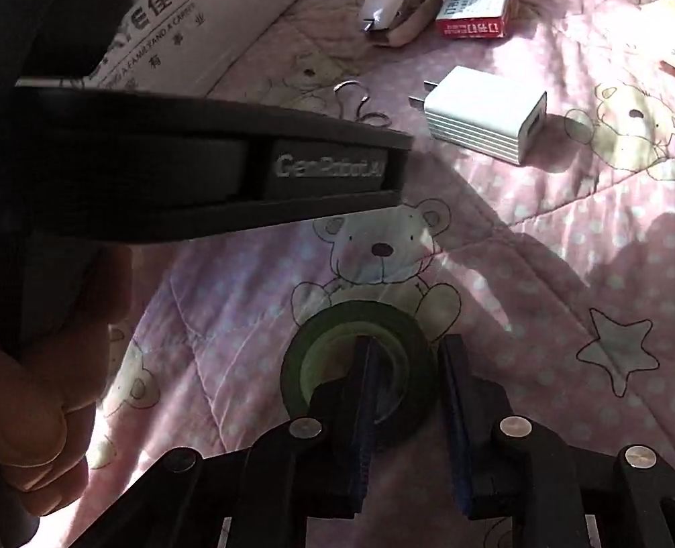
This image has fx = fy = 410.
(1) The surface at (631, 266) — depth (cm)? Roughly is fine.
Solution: It's about 11 cm away.
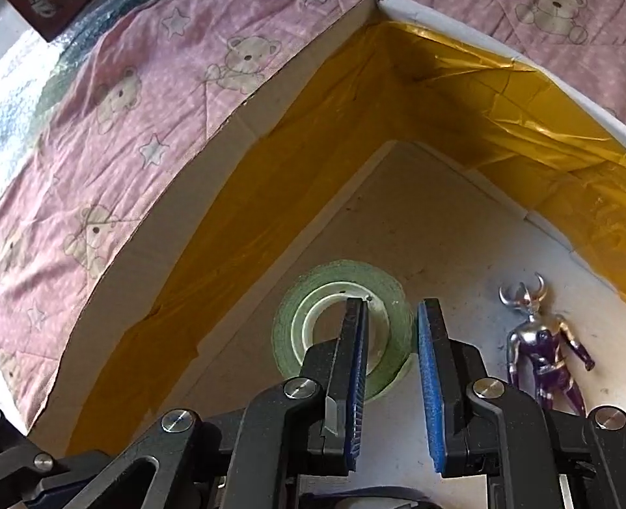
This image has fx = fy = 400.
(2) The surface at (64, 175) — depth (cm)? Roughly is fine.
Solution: It's about 32 cm away.
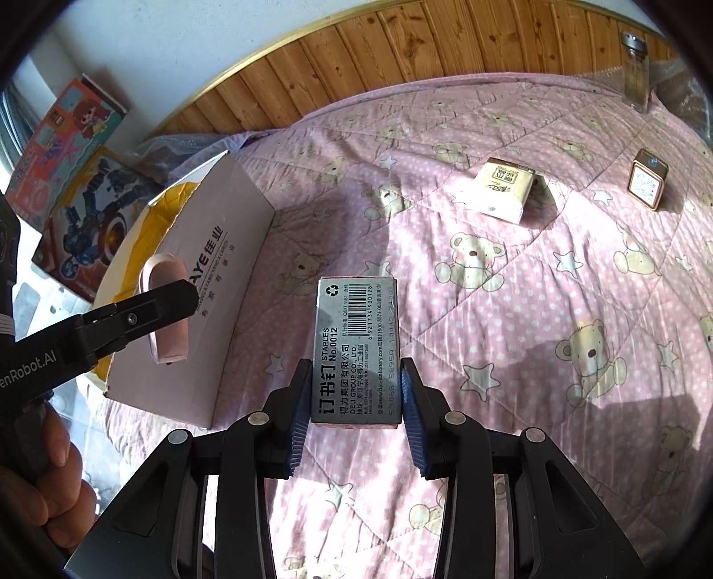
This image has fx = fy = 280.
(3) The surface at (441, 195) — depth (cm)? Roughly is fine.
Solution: It's about 27 cm away.
